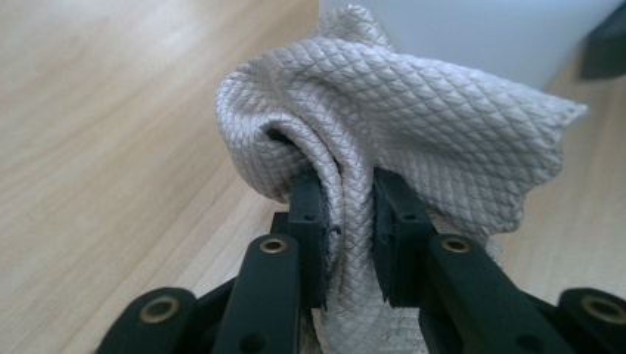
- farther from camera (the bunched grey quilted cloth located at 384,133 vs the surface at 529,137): The bunched grey quilted cloth located at 384,133
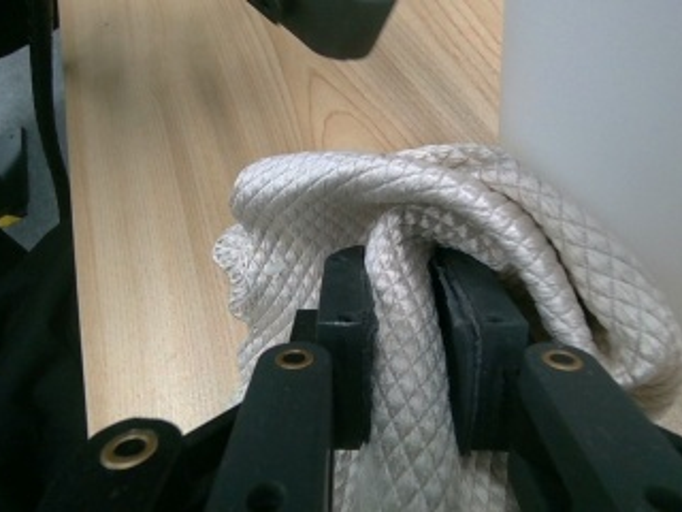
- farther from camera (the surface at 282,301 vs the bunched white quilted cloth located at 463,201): The surface at 282,301
